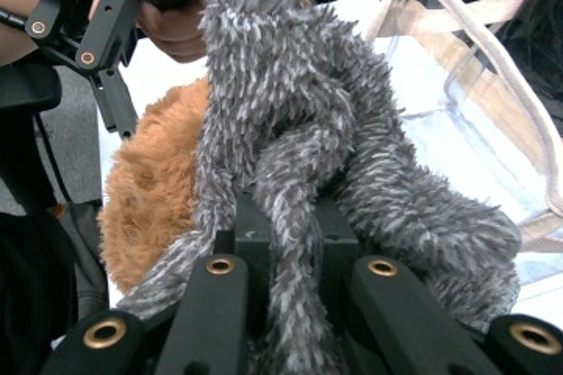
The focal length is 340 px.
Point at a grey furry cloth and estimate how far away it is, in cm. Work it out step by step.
Location: (304, 135)
Edge pixels: (198, 163), (513, 254)
Size in the image = √((513 − 198)² + (254 − 163)²) = 328 px
Physical size ≈ 8.3 cm
Distance = focal length × physical size / size in the image = 340 × 8.3 / 328 = 8.6 cm
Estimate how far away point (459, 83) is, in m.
0.48
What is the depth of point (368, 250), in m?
0.09
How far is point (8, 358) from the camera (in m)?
0.34
